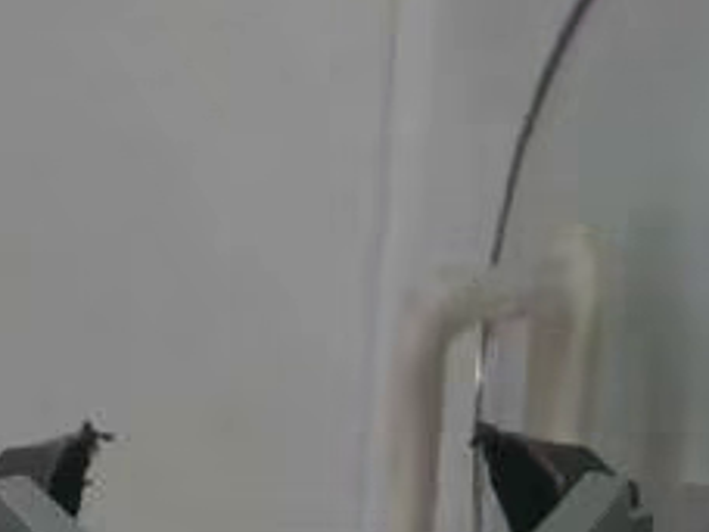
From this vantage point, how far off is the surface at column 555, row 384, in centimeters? 34.7 centimeters
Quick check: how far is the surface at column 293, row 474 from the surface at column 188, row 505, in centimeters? 7.5 centimeters
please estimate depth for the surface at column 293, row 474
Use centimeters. 70.5 centimeters
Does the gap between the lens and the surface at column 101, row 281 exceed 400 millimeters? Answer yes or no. yes
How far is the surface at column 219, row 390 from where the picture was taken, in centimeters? 68.6 centimeters
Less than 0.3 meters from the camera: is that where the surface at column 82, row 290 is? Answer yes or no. no
